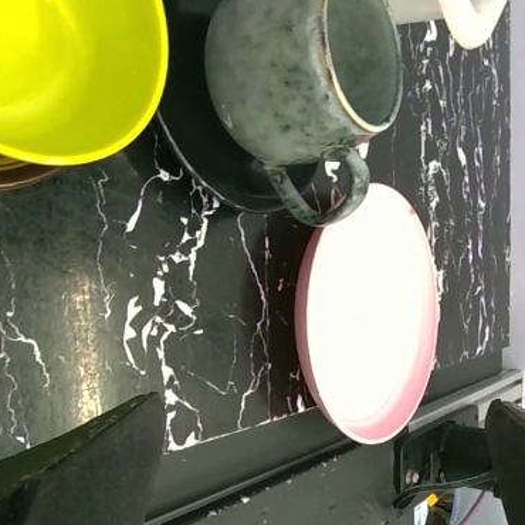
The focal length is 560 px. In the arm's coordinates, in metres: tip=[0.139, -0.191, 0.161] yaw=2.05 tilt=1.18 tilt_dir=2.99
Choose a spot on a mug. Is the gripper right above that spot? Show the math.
Mug: at (302, 68)
Going straight down, the gripper lands at: (32, 376)
Offset right in the picture ≈ 0.079 m
Offset up in the picture ≈ 0.141 m
Picture right, in the arm's axes = (cos(yaw), sin(yaw)) = (cos(2.05), sin(2.05)) = (-0.461, 0.887)
Picture up, in the arm's axes = (-sin(yaw), cos(yaw)) = (-0.887, -0.461)
Move = offset right * picture right + offset up * picture up = 0.079 * (-0.461, 0.887) + 0.141 * (-0.887, -0.461) = (-0.161, 0.005) m
New position = tip + move = (0.139, -0.191) + (-0.161, 0.005) = (-0.022, -0.186) m
Distance to move = sqrt((-0.161)^2 + 0.005^2) = 0.161 m
Lined up (within 0.02 m)? 0.161 >= 0.02, so no
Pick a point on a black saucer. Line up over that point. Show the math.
Black saucer: at (196, 135)
Going straight down, the gripper lands at: (32, 376)
Offset right in the picture ≈ 0.079 m
Offset up in the picture ≈ 0.124 m
Picture right, in the arm's axes = (cos(yaw), sin(yaw)) = (cos(2.05), sin(2.05)) = (-0.461, 0.887)
Picture up, in the arm's axes = (-sin(yaw), cos(yaw)) = (-0.887, -0.461)
Move = offset right * picture right + offset up * picture up = 0.079 * (-0.461, 0.887) + 0.124 * (-0.887, -0.461) = (-0.146, 0.013) m
New position = tip + move = (0.139, -0.191) + (-0.146, 0.013) = (-0.007, -0.178) m
Distance to move = sqrt((-0.146)^2 + 0.013^2) = 0.147 m
Lined up already (within 0.02 m)? 0.147 >= 0.02, so no
